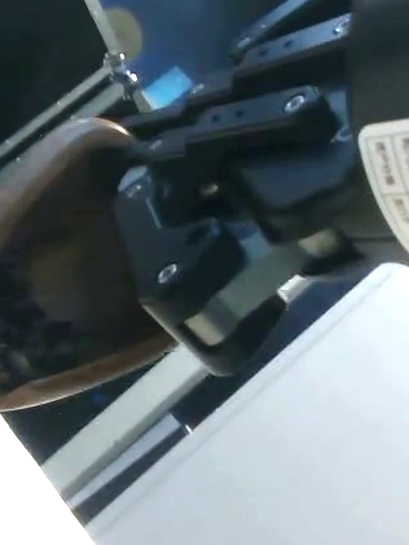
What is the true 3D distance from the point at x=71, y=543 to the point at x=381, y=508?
0.73 meters
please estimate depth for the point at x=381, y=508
1.28 meters
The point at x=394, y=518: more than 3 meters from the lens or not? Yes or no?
No
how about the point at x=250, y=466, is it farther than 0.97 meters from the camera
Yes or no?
Yes
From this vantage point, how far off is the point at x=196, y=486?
1.34 meters
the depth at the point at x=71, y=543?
0.68 meters
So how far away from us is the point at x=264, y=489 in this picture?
1.32 meters
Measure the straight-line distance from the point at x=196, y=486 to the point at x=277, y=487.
0.14 meters
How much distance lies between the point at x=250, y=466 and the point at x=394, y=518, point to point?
0.25 meters
